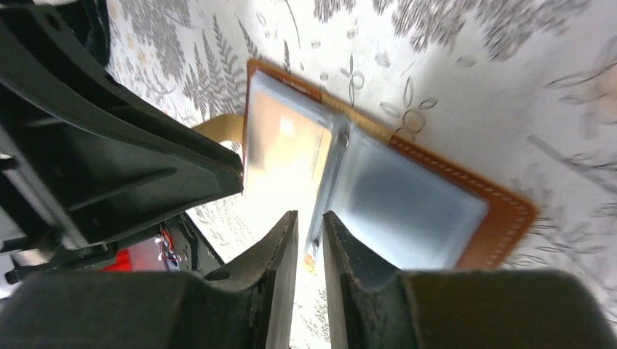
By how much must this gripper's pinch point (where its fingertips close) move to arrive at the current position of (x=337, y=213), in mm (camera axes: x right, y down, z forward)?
(15, 0, 15)

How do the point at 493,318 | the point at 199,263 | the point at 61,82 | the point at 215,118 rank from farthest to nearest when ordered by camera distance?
the point at 199,263 → the point at 215,118 → the point at 61,82 → the point at 493,318

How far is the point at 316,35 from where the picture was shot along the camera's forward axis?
0.15m

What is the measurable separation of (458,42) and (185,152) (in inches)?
4.96

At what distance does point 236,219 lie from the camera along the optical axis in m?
0.27

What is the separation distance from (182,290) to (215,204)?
272 millimetres

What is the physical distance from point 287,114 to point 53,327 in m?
0.14

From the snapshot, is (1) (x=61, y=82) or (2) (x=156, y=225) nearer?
(1) (x=61, y=82)

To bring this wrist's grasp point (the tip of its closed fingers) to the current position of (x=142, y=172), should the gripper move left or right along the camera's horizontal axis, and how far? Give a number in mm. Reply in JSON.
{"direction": "left", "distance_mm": 81}

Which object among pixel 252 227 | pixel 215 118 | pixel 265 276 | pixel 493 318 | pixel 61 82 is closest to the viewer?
pixel 493 318

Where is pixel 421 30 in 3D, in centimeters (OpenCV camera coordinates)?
(4.0, -5.3, 11.2)

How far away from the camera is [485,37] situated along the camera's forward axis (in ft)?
0.32

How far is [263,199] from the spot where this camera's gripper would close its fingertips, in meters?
0.07

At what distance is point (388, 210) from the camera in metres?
0.14

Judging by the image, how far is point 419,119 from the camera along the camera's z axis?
12.3cm

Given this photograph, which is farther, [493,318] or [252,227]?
[252,227]

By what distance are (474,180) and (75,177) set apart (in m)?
0.17

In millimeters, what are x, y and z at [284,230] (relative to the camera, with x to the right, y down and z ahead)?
(-10, 19, 113)

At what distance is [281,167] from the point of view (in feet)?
0.59

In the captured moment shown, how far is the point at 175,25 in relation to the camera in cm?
24.4

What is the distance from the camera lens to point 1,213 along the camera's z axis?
0.13 metres

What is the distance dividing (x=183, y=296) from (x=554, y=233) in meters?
0.12

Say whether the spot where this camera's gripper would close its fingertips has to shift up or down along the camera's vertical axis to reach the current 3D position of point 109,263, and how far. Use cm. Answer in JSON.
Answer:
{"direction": "down", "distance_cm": 8.3}

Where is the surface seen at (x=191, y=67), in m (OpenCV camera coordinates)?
(-0.094, -0.087, 0.246)

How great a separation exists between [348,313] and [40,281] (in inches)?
1.52

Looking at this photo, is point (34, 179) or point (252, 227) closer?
point (34, 179)

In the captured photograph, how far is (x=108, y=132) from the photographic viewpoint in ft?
0.43
